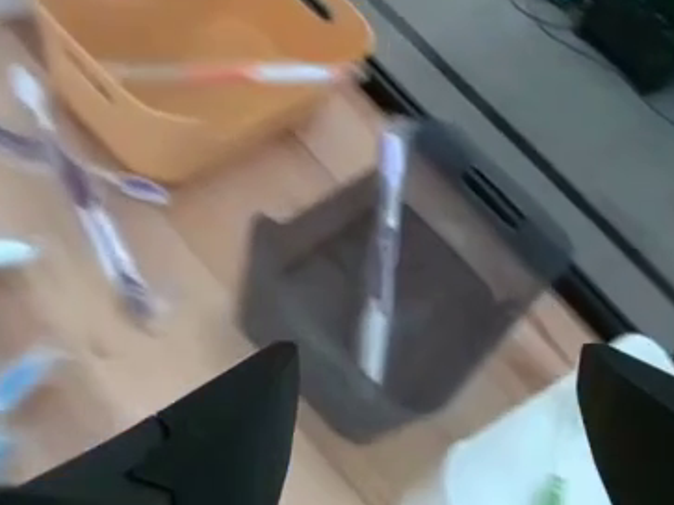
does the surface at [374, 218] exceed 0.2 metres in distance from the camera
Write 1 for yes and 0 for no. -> 1
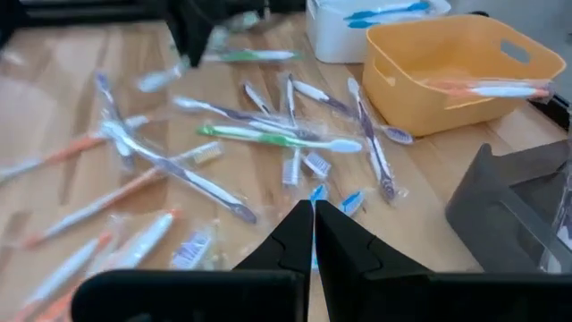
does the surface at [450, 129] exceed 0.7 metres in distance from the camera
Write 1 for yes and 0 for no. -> 0
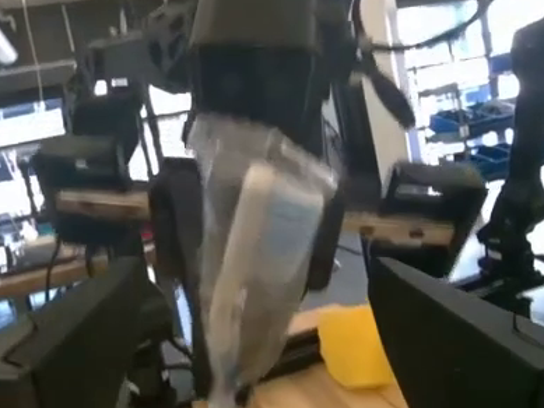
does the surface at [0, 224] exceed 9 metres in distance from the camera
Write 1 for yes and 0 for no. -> 0
